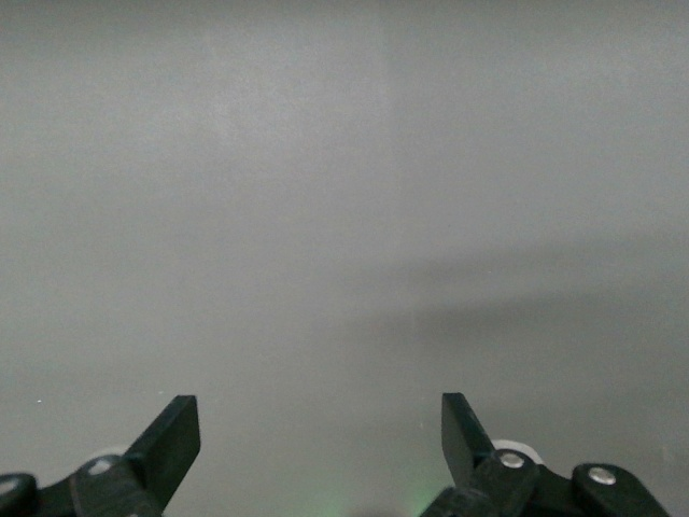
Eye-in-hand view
**If you stretched a string from the spot at x=662, y=378 straight to the spot at x=665, y=341, how long would it be? (Unit: cm) A rough figure will do. Number only.**
6

**Say which is more distant from the camera: the spot at x=488, y=68 or the spot at x=120, y=313.**
spot at x=120, y=313

**distance from camera to the spot at x=665, y=341? (Unit: cm) A rough figure will do. Number only.**
58

**In three-dimensional space, how far apart are the spot at x=120, y=313 and the spot at x=488, y=68? (Unit: cm) A rough figure will do. Number only.**
59

**What is the distance between the spot at x=423, y=86 and the spot at x=570, y=292, measured point to point? (Unit: cm) A rough figure will do. Number only.**
34

**Need depth of the spot at x=423, y=86 from the camera. (Unit: cm) A rough figure will do. Number only.**
51

**What's the range from the camera to the spot at x=662, y=378? (Unit: cm) A rough figure will do. Number only.**
59

